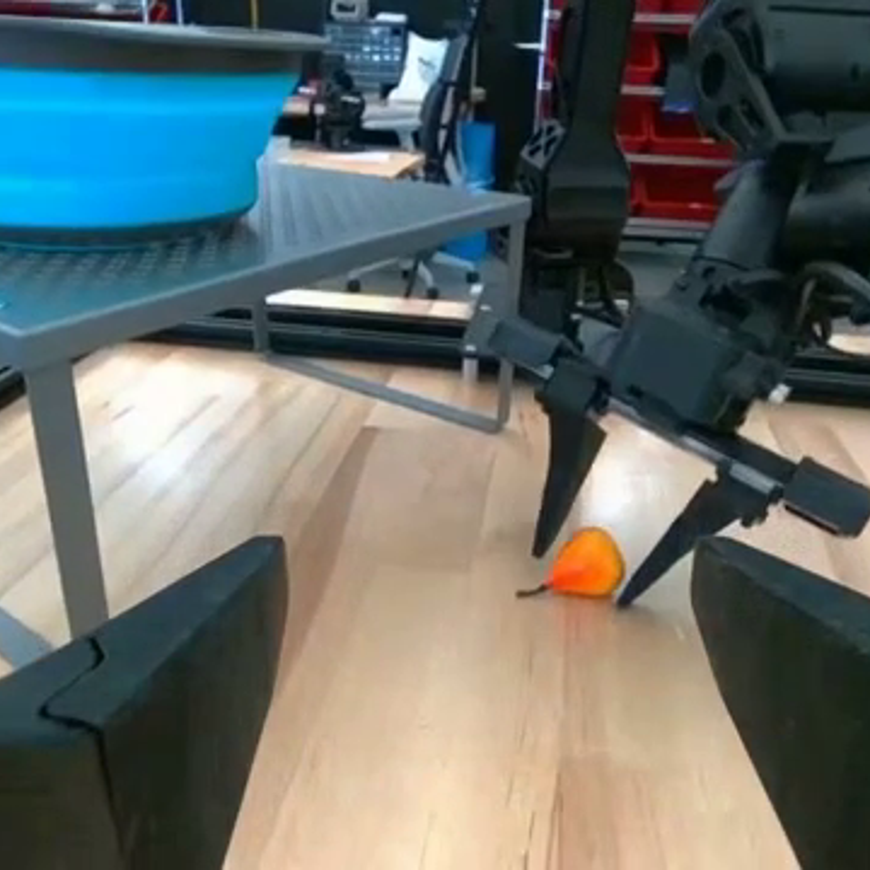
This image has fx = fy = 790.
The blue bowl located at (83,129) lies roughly 9.6 in from the fingertips.
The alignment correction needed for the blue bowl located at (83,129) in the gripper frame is 5.1 in left and 2.6 in up.
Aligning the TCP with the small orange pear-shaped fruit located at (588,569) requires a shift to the right.
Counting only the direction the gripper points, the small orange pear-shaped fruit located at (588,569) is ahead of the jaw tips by 9.0 in.
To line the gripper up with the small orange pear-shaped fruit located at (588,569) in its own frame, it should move 2.6 in right and 4.9 in down.
